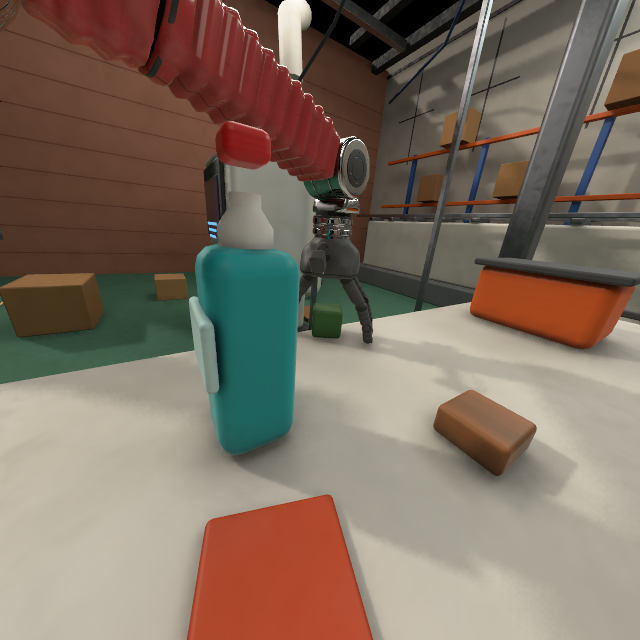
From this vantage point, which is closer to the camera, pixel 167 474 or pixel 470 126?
pixel 167 474

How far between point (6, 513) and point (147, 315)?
3.003 m

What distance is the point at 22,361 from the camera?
1686mm

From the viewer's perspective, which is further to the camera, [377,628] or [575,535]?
[575,535]

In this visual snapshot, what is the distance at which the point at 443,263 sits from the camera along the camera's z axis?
382.4cm

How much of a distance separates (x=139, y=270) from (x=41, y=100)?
2.425 metres

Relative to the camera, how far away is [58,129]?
344.0 centimetres

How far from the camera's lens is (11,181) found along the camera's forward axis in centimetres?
337.6

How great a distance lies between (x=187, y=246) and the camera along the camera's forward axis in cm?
474.6

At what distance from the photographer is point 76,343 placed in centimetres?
196.7

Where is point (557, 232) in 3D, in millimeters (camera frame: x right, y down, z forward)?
(2640, -973, 2685)

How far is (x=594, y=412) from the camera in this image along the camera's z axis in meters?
0.279

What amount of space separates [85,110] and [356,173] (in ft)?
18.061

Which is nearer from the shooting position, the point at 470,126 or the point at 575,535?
the point at 575,535

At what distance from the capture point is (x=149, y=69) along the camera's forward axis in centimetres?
17.5

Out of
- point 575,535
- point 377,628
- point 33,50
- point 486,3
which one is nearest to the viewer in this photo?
point 377,628

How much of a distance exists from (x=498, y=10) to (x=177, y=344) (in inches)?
269.04

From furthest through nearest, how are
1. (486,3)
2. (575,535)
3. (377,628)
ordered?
(486,3) → (575,535) → (377,628)

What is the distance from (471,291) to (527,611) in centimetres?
387.9

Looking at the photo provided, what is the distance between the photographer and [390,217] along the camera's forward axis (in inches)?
179.03

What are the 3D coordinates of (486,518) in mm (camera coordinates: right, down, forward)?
(113, 134, 164)

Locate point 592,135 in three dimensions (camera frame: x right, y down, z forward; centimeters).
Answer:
(365.5, -247.5, 324.0)

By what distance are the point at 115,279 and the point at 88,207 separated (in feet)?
3.906
